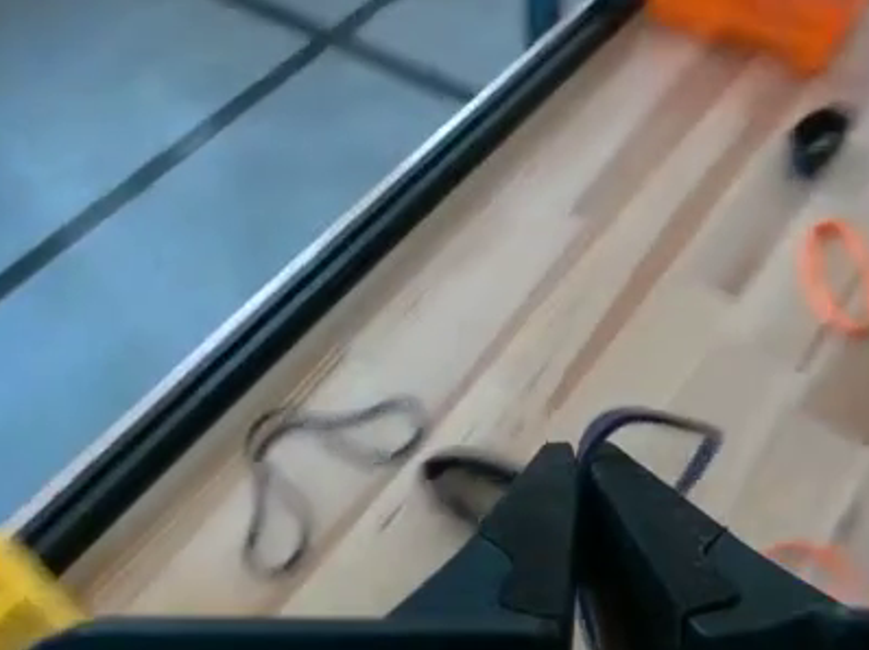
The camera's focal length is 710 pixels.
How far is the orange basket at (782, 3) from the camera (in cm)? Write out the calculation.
Physical span ≈ 14.0 cm
Edges: (653, 15), (859, 15)
Span in pixels = 859 − 653 = 206 px
Distance from the camera = focal length × physical span / span in pixels = 710 × 14.0 / 206 = 48.3 cm
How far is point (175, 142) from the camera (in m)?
1.85
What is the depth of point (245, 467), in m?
0.34
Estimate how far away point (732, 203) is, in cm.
41.9
